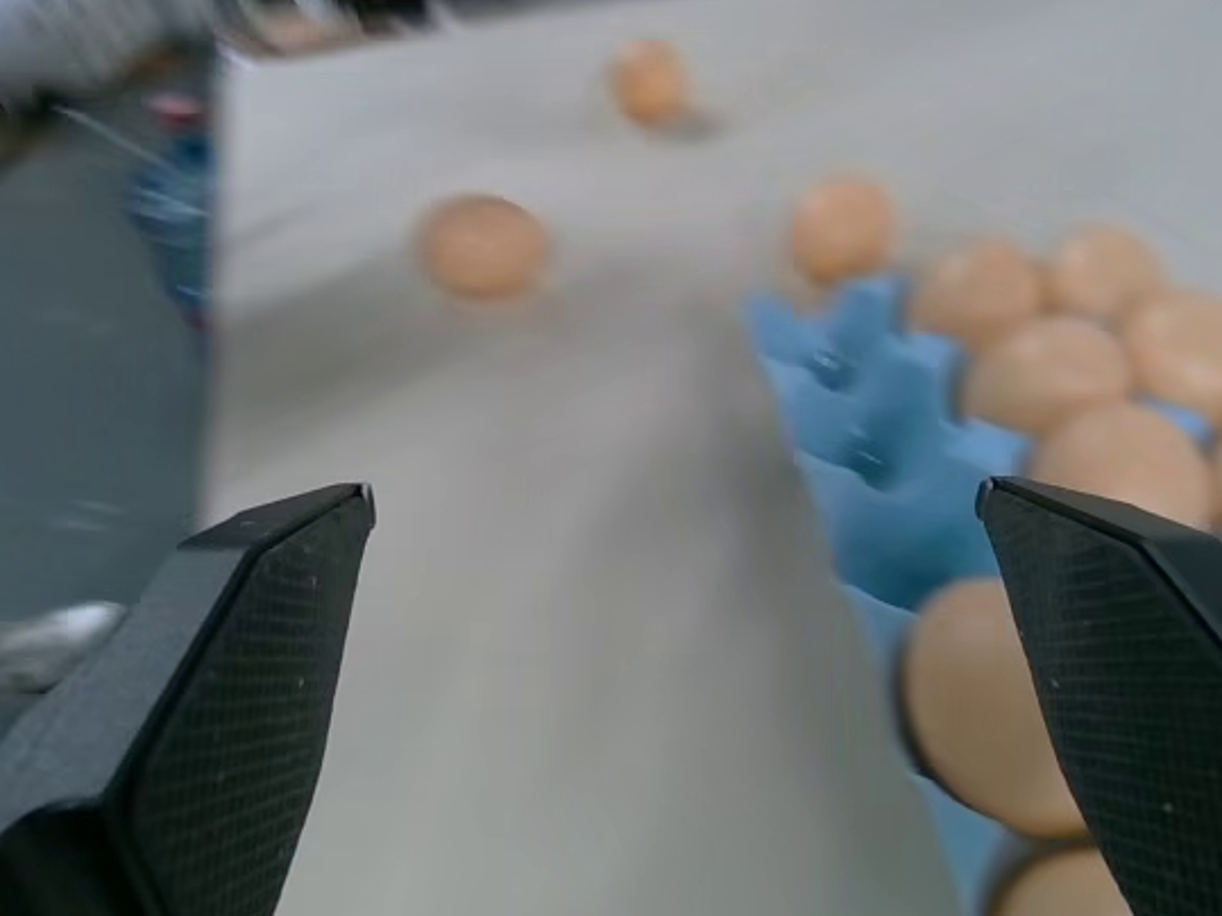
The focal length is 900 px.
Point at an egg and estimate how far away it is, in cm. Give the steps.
Pixel: (1059, 366)
Opposite edges: (962, 410), (1119, 343)
Size in the image = √((1119 - 962)² + (410 - 343)²) = 171 px
Physical size ≈ 4.7 cm
Distance = focal length · physical size / size in the image = 900 · 4.7 / 171 = 24.7 cm
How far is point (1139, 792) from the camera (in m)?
0.074
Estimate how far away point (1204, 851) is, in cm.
6.6
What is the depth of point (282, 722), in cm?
7.6
